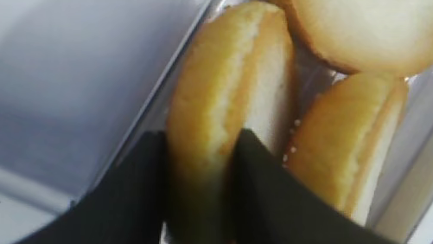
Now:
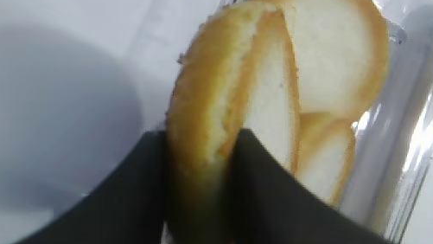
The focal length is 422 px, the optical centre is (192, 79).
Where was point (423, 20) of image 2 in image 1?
out of view
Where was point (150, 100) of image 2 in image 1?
[138, 11]
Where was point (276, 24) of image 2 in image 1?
moved
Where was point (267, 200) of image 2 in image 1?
on the gripper
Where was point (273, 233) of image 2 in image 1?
on the gripper
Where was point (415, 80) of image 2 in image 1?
out of view
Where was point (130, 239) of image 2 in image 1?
on the gripper
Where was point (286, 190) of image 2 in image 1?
on the gripper
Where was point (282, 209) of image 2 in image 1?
on the gripper
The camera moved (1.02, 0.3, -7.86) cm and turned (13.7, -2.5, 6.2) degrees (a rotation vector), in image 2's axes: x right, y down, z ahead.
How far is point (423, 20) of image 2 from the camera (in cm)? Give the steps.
Match in image 1: out of view, so can't triangulate
Estimated depth ≈ 28.6 cm
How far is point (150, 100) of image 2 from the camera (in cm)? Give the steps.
Match in image 1: (138, 11)
Lens distortion: small
Corrected for the turn = (138, 11) rotated by (-13.7, 2.5, -6.2) degrees = (156, 118)
Shift in y = 118 - 100 = 18 px
Pixels from centre = 118 - 79 = 39 px
Depth = (focal length * move down - pixels from centre * move ahead) / shift = (422 * 0.3 - 39 * (-7.86)) / 18 = (126.6 - (-306.54)) / 18 = 433.14 / 18 = 24.1 cm
